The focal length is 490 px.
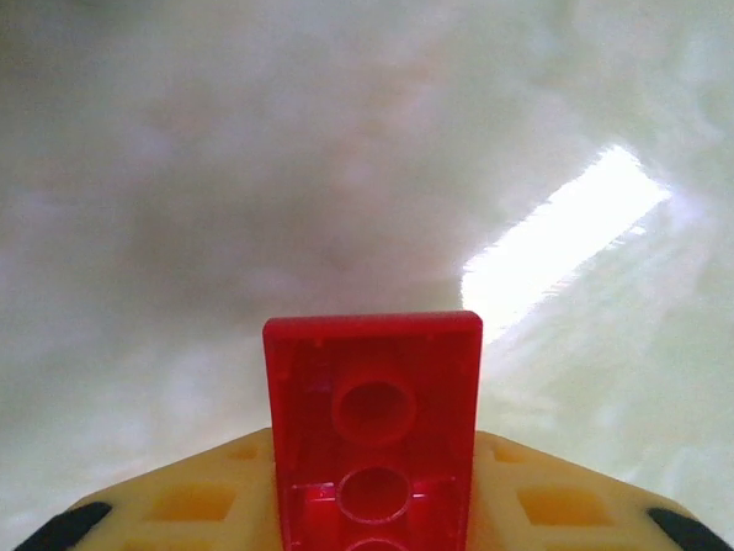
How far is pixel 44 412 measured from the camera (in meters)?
0.125

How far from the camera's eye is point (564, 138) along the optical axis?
10.5 cm

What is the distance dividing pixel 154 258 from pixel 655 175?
116 mm

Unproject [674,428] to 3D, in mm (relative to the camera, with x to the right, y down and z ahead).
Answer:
(85, 42, 133)

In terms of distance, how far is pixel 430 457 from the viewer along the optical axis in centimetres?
7.4

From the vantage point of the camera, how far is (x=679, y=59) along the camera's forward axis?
0.100m

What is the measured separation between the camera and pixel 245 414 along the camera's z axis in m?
0.127

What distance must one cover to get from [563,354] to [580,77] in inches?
2.61

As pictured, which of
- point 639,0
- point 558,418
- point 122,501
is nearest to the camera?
point 122,501

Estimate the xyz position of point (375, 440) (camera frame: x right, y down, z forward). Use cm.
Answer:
(0.1, 2.4, 7.1)

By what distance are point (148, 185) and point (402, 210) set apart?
0.056m

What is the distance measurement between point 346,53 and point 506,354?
0.263ft

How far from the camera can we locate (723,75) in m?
0.101

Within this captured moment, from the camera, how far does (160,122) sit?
0.102m

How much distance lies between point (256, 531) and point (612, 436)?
110 mm

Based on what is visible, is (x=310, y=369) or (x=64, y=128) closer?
(x=310, y=369)

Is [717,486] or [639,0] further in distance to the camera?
[717,486]

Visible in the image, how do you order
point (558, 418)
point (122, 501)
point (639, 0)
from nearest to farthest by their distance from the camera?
point (122, 501), point (639, 0), point (558, 418)

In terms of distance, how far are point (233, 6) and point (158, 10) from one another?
1.5 cm

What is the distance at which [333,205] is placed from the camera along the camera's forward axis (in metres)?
0.109

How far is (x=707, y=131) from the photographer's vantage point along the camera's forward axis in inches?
4.14

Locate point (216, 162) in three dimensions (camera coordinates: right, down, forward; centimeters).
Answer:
(-3.3, -2.5, 10.5)

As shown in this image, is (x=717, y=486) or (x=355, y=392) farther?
(x=717, y=486)
